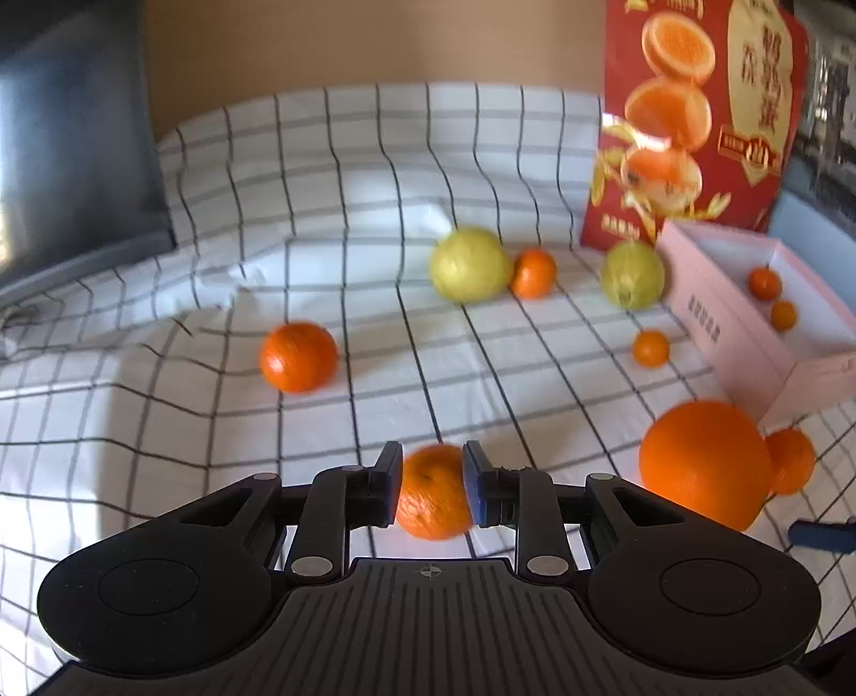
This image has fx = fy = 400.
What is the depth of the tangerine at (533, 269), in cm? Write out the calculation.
Physical span ~ 3.9 cm
Edges: (533, 249), (533, 298)
Span in pixels = 298 - 249 = 49 px
Depth = focal length * physical span / span in pixels = 400 * 3.9 / 49 = 31.8 cm
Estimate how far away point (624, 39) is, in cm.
23.8
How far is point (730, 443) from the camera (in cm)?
14.4
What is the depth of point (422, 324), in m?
0.304
